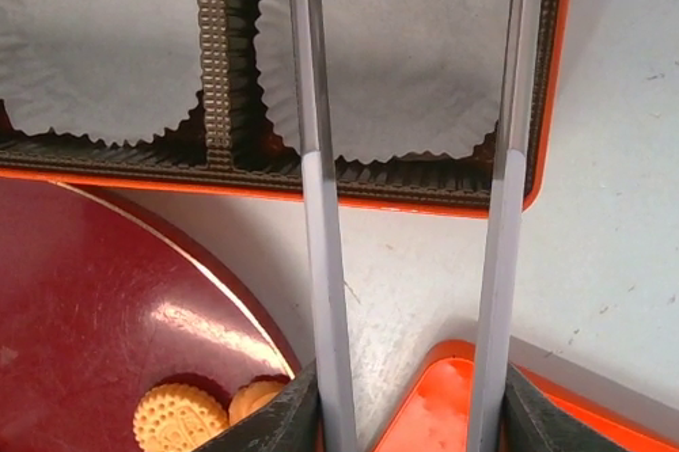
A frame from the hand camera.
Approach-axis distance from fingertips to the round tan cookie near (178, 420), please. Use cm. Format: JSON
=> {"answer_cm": 5.0}
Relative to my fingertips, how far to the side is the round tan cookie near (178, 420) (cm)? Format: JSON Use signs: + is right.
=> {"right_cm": -11.3}
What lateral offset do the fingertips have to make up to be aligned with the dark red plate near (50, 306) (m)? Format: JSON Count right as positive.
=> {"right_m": -0.170}
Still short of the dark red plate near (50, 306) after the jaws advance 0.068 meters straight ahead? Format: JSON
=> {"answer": true}
